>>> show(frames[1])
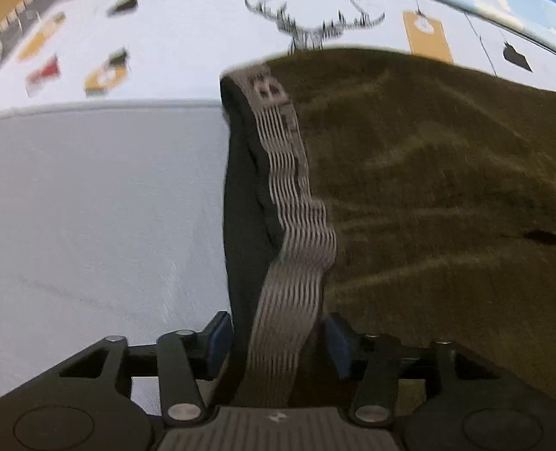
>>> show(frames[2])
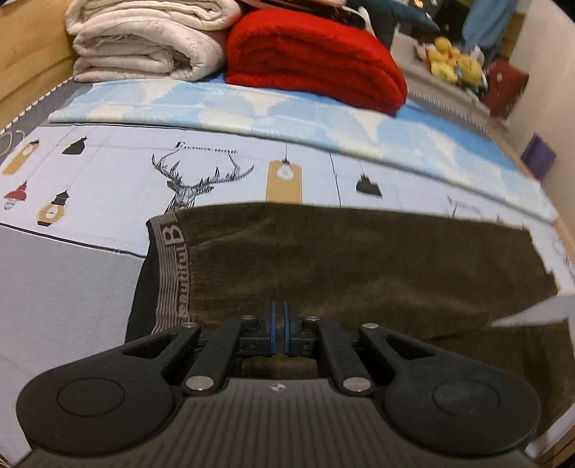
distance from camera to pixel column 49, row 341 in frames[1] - 8.1 inches
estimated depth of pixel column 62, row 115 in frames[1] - 11.4 inches
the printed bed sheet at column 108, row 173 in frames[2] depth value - 15.2 inches
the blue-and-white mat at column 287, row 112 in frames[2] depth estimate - 24.5 inches
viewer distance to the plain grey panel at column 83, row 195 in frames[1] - 9.9 inches
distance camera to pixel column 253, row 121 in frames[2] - 21.9 inches
